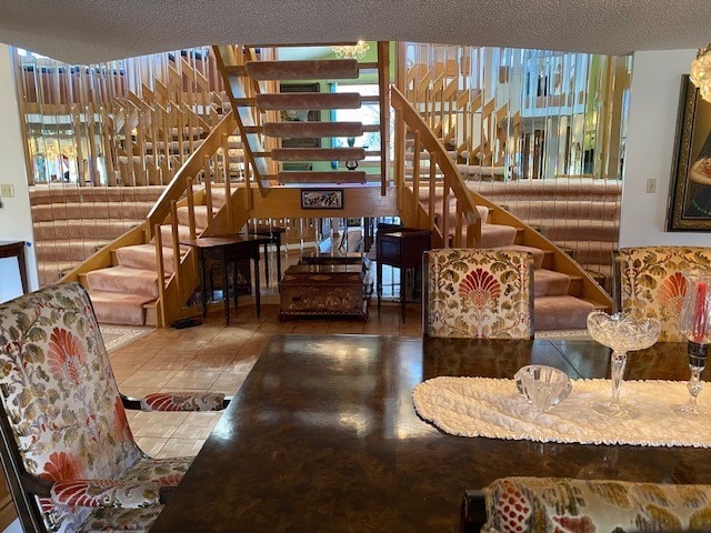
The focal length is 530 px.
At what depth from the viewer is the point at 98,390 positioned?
1383 millimetres

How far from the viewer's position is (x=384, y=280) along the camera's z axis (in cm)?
636

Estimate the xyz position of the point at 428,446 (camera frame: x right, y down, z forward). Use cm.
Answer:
(15, 37, 108)

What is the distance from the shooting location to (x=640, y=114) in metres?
3.93

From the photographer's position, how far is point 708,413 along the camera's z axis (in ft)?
4.08

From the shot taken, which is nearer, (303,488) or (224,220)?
(303,488)

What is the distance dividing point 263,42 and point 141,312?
2.42m

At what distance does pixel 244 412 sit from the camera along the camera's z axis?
1241mm

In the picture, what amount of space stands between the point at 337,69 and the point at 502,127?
2190 mm

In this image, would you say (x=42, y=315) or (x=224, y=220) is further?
(x=224, y=220)

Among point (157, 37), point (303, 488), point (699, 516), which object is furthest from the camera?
point (157, 37)

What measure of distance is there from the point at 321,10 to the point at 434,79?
409 centimetres

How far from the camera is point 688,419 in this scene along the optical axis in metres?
1.21

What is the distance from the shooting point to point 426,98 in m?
6.53

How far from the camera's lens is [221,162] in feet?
23.4

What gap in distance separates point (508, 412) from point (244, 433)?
610mm

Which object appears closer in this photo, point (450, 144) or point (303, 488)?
point (303, 488)

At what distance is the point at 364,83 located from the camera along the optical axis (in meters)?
9.31

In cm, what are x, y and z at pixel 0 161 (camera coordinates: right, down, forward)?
(-284, -84, 424)

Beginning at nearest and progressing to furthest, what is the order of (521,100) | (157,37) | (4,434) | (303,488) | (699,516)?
(699,516) → (303,488) → (4,434) → (157,37) → (521,100)

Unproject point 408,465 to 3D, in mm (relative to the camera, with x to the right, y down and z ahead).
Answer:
(100, 379, 1006)

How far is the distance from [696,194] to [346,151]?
2.75 metres

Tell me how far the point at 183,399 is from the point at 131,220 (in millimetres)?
4744
